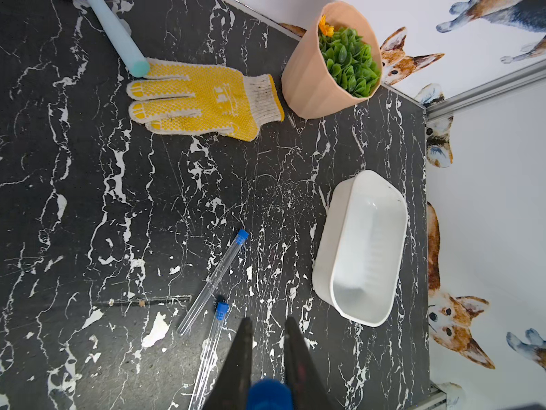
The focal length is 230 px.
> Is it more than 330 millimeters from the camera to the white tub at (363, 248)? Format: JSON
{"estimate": true}
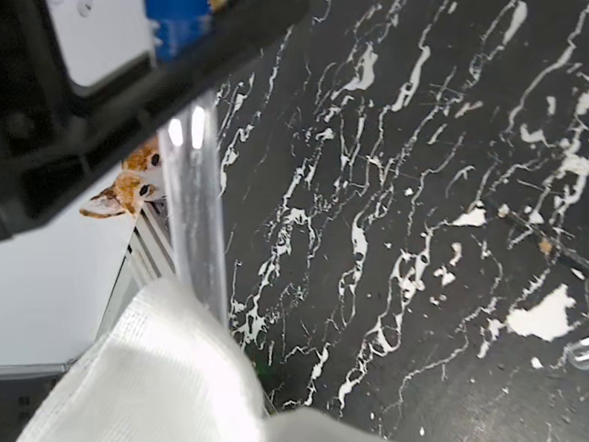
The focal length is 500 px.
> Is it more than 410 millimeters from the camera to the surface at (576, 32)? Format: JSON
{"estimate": false}
